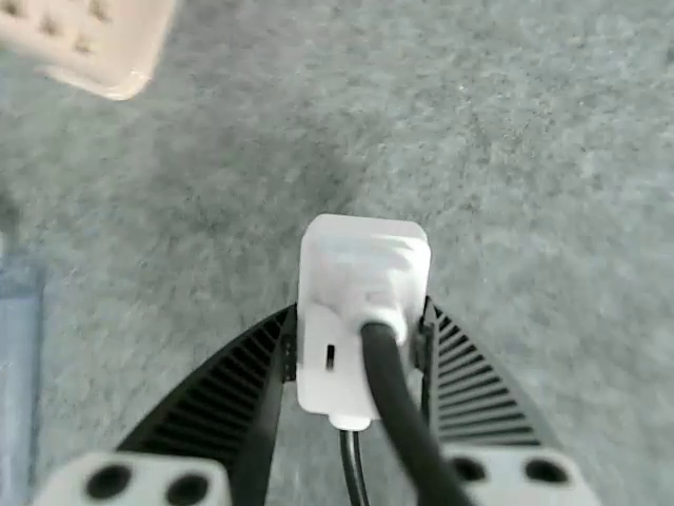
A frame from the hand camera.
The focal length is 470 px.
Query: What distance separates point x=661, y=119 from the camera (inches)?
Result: 5.9 inches
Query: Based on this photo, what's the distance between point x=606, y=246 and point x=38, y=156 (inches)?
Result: 9.9 inches
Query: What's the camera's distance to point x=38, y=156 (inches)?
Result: 9.2 inches
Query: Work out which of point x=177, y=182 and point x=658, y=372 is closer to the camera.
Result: point x=658, y=372
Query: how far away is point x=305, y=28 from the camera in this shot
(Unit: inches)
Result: 7.6 inches
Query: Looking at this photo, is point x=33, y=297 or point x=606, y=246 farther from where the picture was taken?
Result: point x=33, y=297
